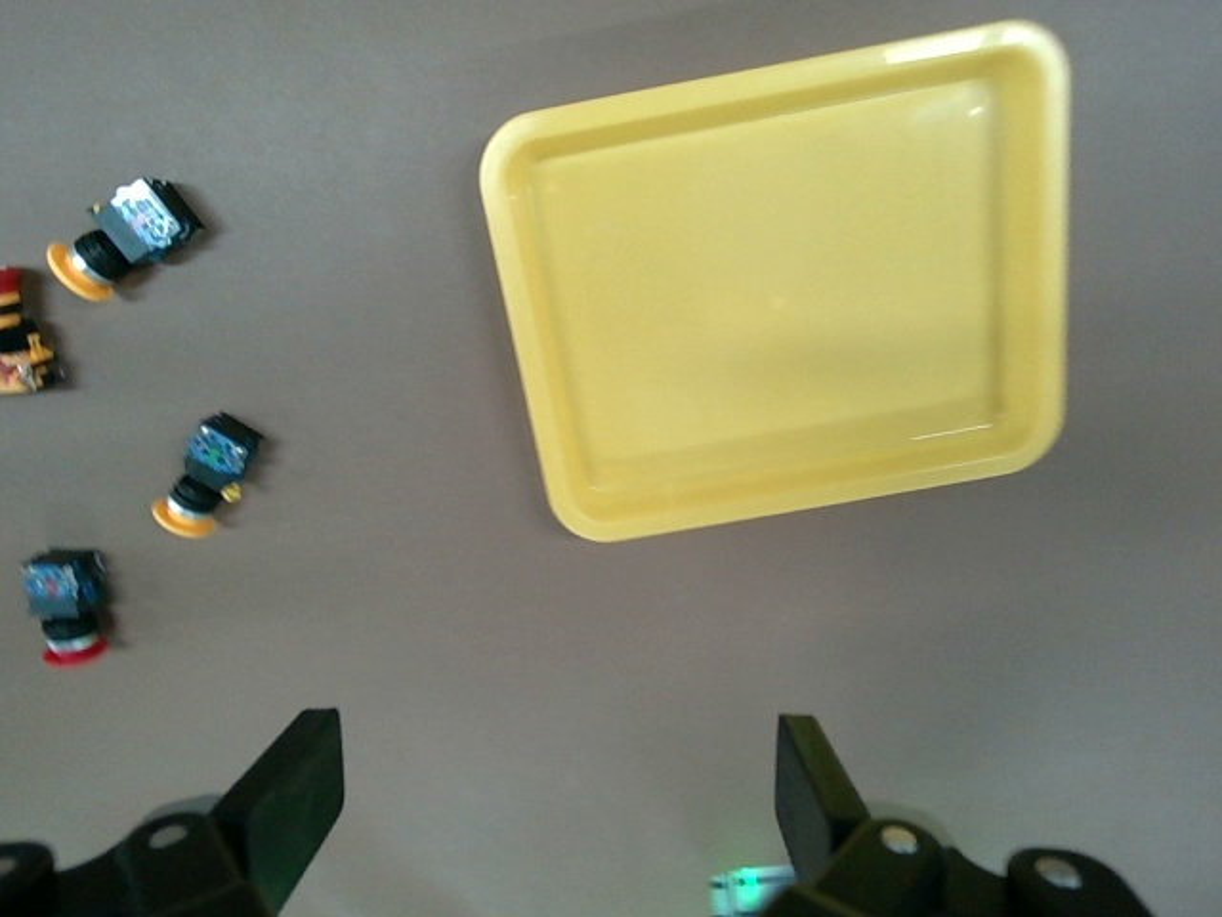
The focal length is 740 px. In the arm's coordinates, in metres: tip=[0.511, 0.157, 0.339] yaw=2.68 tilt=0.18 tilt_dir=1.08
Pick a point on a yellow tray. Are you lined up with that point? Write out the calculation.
Yellow tray: pixel (783, 277)
Where the gripper would land: (596, 401)
Error right in the picture ≈ 0.120 m
Error up in the picture ≈ 0.078 m
Picture right, in the arm's axes = (cos(yaw), sin(yaw)) = (cos(2.68), sin(2.68)) = (-0.895, 0.445)
Picture up, in the arm's axes = (-sin(yaw), cos(yaw)) = (-0.445, -0.895)
Move = error right × picture right + error up × picture up = 0.120 × (-0.895, 0.445) + 0.078 × (-0.445, -0.895) = (-0.142, -0.016) m
Target = tip + move = (0.511, 0.157) + (-0.142, -0.016) = (0.369, 0.141) m
Distance to move = √((-0.142)² + (-0.016)²) = 0.143 m
Lined up (within 0.02 m)? 0.143 ≥ 0.02, so no
